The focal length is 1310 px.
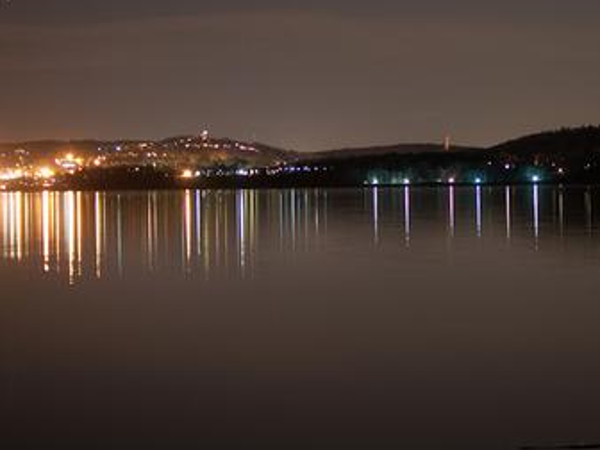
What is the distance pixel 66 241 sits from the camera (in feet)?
156

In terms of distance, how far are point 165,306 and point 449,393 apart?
10979 mm

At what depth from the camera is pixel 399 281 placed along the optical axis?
98.6 ft

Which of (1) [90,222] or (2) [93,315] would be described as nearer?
(2) [93,315]

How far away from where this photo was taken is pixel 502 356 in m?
17.8

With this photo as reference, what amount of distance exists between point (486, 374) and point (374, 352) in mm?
2650

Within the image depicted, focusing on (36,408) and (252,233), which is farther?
(252,233)

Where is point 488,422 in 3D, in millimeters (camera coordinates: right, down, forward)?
(1910, 2000, 13281)

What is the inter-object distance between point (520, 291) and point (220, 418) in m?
13.4

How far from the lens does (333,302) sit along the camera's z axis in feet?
83.8

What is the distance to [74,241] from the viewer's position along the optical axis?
47.3 meters

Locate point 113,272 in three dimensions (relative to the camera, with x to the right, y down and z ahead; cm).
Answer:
(-466, 118, 3346)

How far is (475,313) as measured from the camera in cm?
2280

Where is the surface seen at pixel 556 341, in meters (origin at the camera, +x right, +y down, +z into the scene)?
(3.73, 1.71, 18.99)

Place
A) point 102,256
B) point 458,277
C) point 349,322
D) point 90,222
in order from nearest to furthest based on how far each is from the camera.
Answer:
1. point 349,322
2. point 458,277
3. point 102,256
4. point 90,222

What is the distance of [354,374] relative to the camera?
16889 mm

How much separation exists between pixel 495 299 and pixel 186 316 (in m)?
5.99

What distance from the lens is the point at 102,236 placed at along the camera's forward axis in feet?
168

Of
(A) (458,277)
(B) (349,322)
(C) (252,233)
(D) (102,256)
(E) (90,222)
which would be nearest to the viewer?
(B) (349,322)

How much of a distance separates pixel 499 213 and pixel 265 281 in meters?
44.6

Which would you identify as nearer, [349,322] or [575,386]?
[575,386]

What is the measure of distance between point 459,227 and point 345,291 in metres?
29.5

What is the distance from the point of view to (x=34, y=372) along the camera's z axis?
57.4 feet
